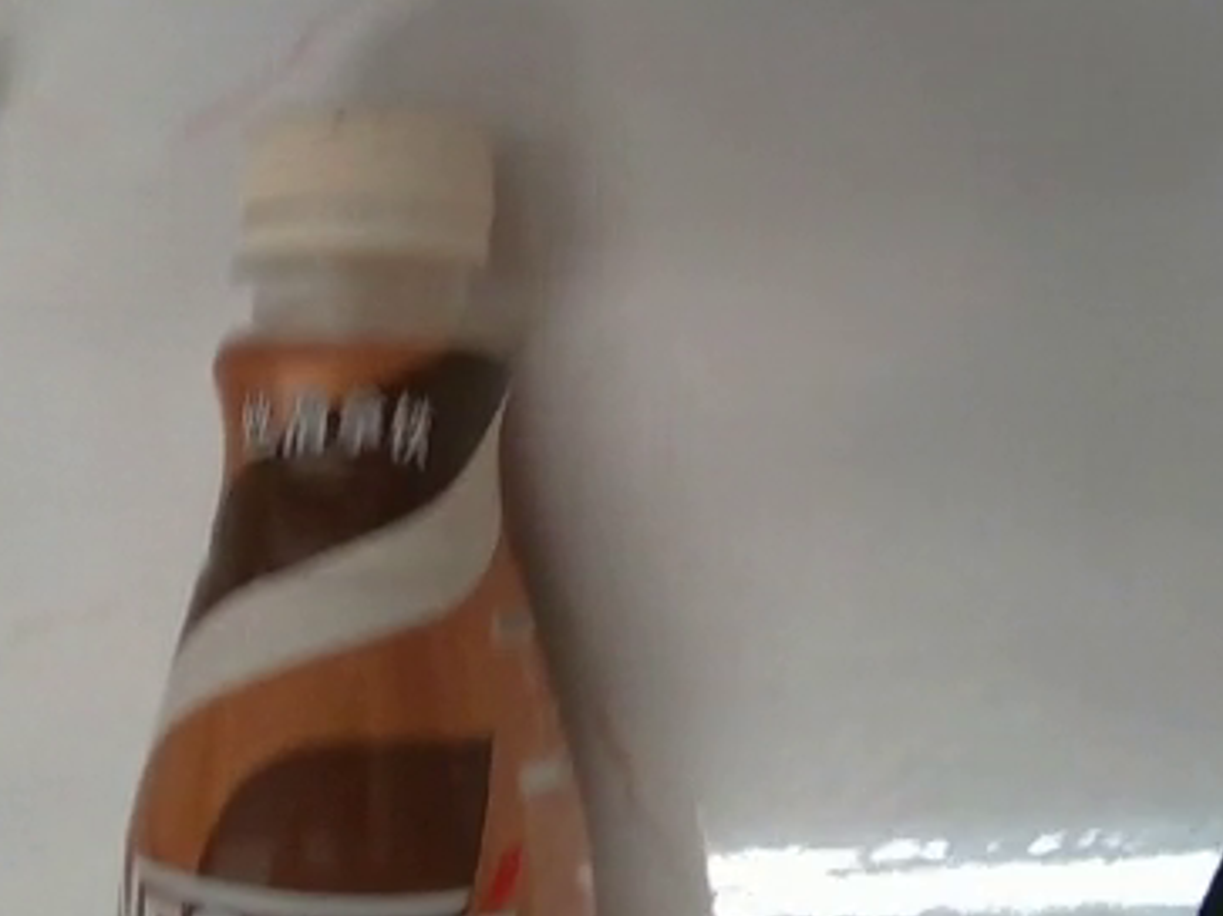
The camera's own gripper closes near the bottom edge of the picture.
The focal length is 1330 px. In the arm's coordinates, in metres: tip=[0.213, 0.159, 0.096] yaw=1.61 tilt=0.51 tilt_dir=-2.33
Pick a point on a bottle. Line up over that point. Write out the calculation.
Bottle: pixel (358, 884)
Spot straight below the gripper: (785, 605)
Gap right in the picture ~ -0.036 m
Gap up in the picture ~ -0.024 m
Picture right, in the arm's axes = (cos(yaw), sin(yaw)) = (cos(1.61), sin(1.61)) = (-0.039, 0.999)
Picture up, in the arm's axes = (-sin(yaw), cos(yaw)) = (-0.999, -0.039)
Move = gap right * picture right + gap up * picture up = -0.036 * (-0.039, 0.999) + (-0.024) * (-0.999, -0.039) = (0.025, -0.035) m
Target = tip + move = (0.213, 0.159) + (0.025, -0.035) = (0.238, 0.124) m
Length of the move = sqrt(0.025**2 + (-0.035)**2) = 0.043 m
Lined up to begin with (within 0.02 m)? 0.043 >= 0.02, so no
